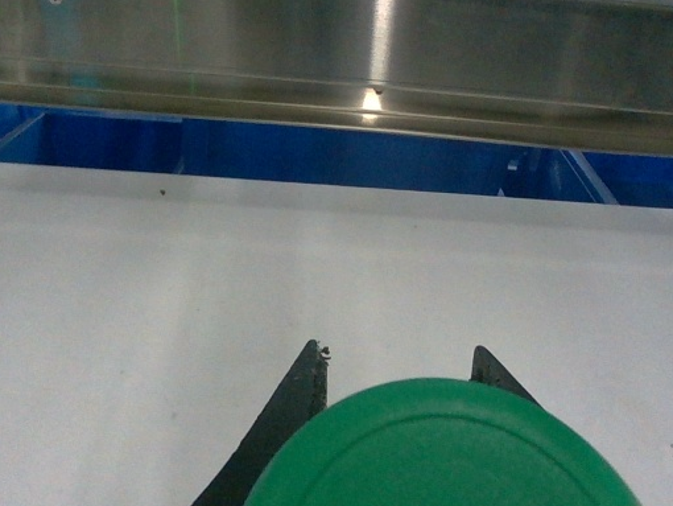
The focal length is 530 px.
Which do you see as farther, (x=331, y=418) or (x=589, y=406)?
(x=589, y=406)

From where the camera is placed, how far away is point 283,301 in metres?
0.356

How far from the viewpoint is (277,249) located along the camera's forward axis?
39.2 centimetres

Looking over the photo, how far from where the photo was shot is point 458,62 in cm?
34.4

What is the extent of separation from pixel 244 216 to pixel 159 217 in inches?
2.54

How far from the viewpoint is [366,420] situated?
0.070 metres

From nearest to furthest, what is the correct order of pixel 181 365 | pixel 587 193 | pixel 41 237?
1. pixel 181 365
2. pixel 41 237
3. pixel 587 193

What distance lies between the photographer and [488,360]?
0.106 metres

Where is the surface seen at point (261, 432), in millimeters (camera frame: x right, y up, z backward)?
(-11, -27, -79)

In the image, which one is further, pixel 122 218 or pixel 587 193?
pixel 587 193

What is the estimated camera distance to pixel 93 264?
1.208 feet

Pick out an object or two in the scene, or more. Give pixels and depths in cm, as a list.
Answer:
- green button [436,469]: 6.5 cm

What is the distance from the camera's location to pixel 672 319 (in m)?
0.375

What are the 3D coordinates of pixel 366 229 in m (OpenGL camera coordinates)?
(0.023, 0.018, -0.416)

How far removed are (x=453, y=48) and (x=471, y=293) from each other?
16.7 cm

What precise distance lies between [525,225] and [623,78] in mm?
134

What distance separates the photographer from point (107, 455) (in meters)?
0.275

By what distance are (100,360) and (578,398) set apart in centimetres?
28.6
